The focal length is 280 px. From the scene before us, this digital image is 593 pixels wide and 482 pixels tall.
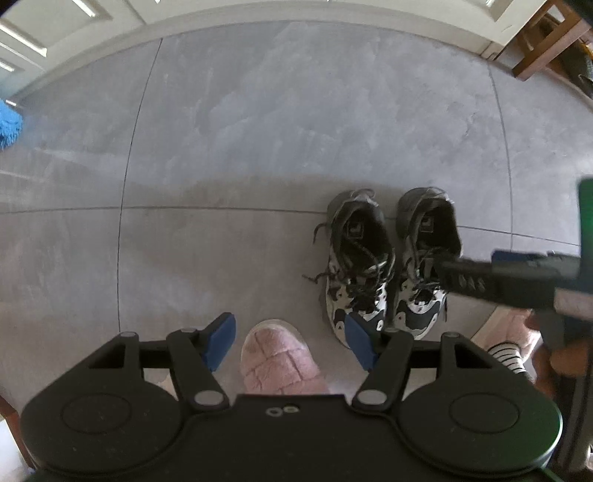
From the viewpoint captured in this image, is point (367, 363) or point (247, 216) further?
point (247, 216)

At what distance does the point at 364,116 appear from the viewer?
1.396 ft

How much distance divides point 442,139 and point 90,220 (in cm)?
71.7

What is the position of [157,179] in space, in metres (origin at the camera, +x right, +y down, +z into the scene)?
(-0.257, -0.139, 0.454)

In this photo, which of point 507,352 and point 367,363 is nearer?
point 367,363

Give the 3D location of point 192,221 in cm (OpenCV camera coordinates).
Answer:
(-17.9, -5.5, 45.1)

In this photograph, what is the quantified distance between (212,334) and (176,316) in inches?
15.95

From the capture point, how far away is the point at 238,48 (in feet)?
1.432

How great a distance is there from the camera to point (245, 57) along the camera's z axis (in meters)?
0.436

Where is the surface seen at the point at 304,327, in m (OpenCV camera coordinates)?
(0.015, 0.121, 0.442)

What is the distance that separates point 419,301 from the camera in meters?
0.370

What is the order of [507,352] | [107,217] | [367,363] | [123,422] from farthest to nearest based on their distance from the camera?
1. [107,217]
2. [507,352]
3. [367,363]
4. [123,422]

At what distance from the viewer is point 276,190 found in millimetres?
440

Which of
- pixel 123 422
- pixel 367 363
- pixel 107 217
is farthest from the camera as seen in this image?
pixel 107 217

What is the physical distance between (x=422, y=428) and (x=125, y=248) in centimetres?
55.0

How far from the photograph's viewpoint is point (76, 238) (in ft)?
1.543

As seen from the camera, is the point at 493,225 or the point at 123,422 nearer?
the point at 123,422

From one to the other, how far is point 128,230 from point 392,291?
48.4cm

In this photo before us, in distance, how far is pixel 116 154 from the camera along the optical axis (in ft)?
1.505

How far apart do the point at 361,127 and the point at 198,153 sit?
0.948 ft

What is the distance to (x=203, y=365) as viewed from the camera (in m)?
0.076

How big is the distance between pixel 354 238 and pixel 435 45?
48.9cm

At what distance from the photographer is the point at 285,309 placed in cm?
44.4
